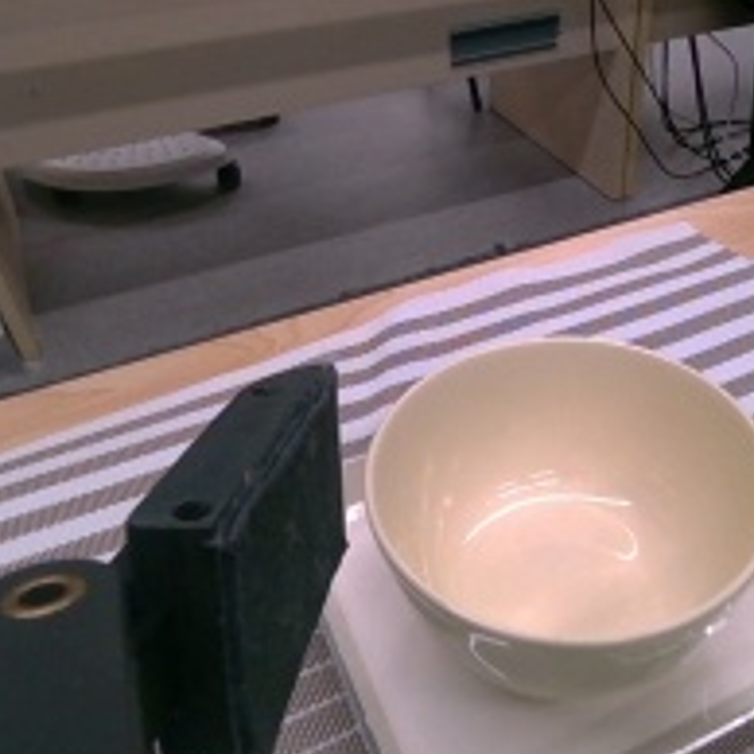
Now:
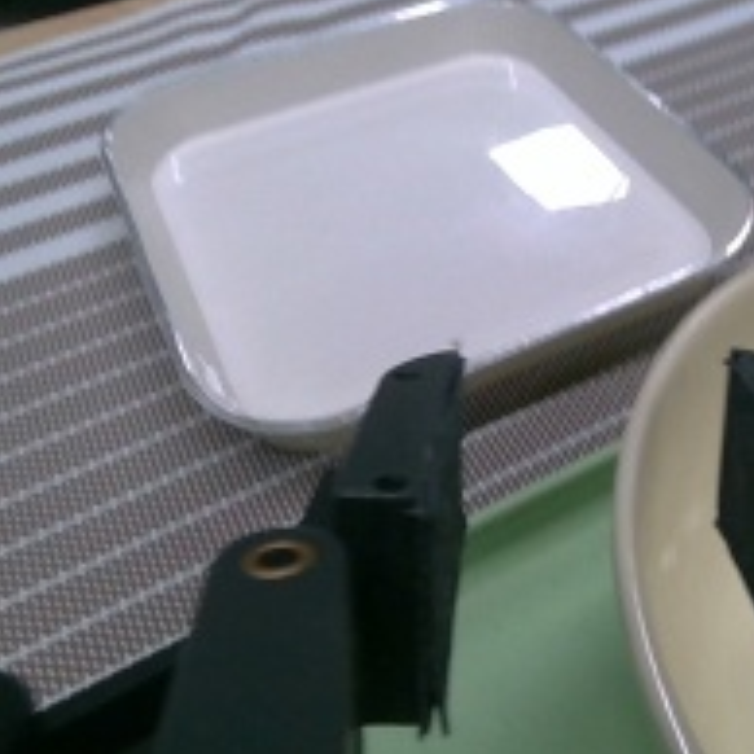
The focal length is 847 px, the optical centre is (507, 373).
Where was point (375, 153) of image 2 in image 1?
[507, 526]
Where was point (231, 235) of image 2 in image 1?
[394, 611]
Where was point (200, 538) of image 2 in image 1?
out of view
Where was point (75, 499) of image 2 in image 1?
out of view
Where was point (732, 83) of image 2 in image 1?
out of view
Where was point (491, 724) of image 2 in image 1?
out of view
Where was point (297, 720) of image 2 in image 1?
on the gripper
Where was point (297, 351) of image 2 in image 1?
[463, 741]
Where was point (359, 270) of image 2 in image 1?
hidden
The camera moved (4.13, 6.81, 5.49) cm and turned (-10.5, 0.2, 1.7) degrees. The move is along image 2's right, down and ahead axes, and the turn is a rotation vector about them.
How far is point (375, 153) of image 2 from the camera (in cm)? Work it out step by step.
Match in image 1: (507, 526)
Lens distortion: small
With the camera's turn undone = (507, 526) rotated by (10.5, -0.2, -1.7) degrees = (506, 369)
Shift in y = 369 - 153 = 216 px
Pixels from centre = 369 - 373 = -4 px
Depth = (focal length × move down - pixels from centre × move ahead) / shift = (847 × 6.81 - (-4) × 5.49) / 216 = (5768.07 - (-21.96)) / 216 = 5790.03 / 216 = 26.8 cm
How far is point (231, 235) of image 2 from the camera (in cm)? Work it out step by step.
Match in image 1: (394, 611)
Lens distortion: small
With the camera's turn undone = (394, 611) rotated by (10.5, -0.2, -1.7) degrees = (399, 453)
Shift in y = 453 - 235 = 218 px
Pixels from centre = 453 - 373 = 80 px
Depth = (focal length × move down - pixels from centre × move ahead) / shift = (847 × 6.81 - 80 × 5.49) / 218 = (5768.07 - 439.2) / 218 = 5328.87 / 218 = 24.4 cm
